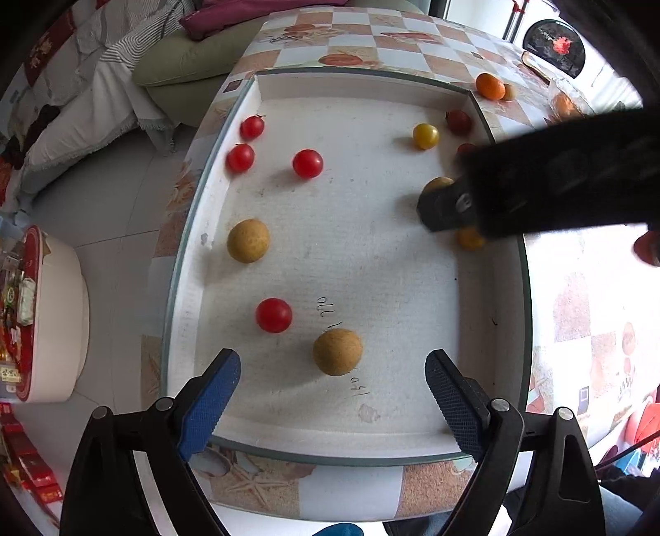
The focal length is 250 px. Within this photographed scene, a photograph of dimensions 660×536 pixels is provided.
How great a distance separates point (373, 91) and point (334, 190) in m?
0.126

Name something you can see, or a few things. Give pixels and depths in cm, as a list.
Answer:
- red cherry tomato (274, 315): 13.5 cm
- tan round fruit (337, 352): 12.4 cm

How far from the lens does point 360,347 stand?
13.2 centimetres

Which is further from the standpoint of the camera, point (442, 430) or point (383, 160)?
point (383, 160)

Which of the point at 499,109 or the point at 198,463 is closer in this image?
the point at 198,463

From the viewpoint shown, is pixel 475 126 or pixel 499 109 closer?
pixel 475 126

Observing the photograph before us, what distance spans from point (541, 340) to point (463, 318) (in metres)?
0.083

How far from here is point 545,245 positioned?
16.5 cm

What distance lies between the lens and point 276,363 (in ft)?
0.474

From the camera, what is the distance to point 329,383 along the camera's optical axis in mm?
141

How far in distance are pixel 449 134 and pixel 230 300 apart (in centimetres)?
23.1

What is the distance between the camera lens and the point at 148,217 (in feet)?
2.746

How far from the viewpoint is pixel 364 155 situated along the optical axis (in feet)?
0.592

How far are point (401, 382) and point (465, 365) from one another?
1.77 inches

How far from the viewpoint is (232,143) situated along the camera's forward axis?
17.2 centimetres

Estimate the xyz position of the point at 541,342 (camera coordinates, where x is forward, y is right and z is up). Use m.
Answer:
(0.146, 0.165, -0.048)

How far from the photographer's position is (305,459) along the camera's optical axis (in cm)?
10.3

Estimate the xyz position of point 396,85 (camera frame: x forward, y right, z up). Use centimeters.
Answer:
(18.3, 6.0, 18.5)
